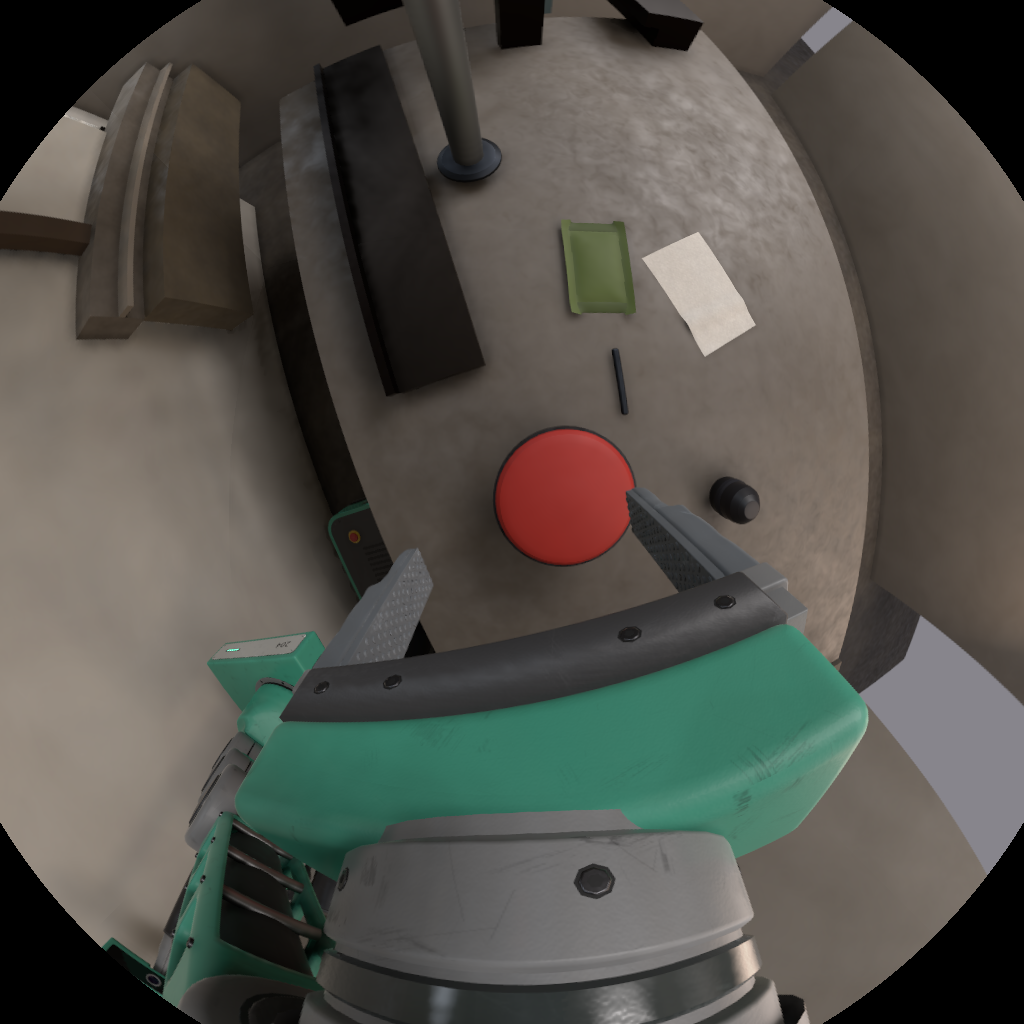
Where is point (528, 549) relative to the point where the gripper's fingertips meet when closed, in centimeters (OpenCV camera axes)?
(1.7, 3.9, 33.3)

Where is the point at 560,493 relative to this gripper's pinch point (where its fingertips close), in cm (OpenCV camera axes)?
(5.9, -4.0, 30.4)

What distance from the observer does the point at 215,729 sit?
561mm

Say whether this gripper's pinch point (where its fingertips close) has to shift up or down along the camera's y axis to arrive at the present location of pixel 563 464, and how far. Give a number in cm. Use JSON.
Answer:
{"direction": "up", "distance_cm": 7.8}

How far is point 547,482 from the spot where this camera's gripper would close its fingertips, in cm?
30.7

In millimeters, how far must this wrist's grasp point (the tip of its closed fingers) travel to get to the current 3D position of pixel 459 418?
422

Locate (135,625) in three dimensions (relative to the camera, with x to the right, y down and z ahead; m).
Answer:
(-0.825, 0.249, 0.450)

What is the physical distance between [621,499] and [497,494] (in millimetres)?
174

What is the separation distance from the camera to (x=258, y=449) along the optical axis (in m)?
1.041

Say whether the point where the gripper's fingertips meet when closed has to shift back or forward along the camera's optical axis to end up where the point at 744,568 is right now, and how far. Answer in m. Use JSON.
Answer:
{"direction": "back", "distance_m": 0.101}

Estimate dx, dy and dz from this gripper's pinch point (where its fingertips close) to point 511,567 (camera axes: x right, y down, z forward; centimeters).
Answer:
(-0.8, 8.5, 45.7)

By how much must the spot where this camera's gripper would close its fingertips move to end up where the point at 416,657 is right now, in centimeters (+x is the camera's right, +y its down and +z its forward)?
(-2.9, 1.8, -10.9)

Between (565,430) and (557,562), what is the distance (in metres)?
0.191

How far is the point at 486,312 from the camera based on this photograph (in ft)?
1.668

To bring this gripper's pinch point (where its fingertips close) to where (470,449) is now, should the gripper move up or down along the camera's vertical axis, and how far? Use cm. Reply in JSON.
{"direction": "up", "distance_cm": 11.6}

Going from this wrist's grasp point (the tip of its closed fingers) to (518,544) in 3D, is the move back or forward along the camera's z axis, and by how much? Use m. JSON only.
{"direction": "forward", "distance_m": 0.332}

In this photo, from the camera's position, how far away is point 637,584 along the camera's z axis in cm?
65.1

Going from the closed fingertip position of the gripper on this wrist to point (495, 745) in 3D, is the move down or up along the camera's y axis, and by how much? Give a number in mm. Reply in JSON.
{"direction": "down", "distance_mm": 21}

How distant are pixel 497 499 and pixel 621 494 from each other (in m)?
0.174

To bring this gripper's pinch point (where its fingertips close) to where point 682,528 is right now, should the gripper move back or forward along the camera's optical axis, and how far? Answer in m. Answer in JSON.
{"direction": "back", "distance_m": 0.067}
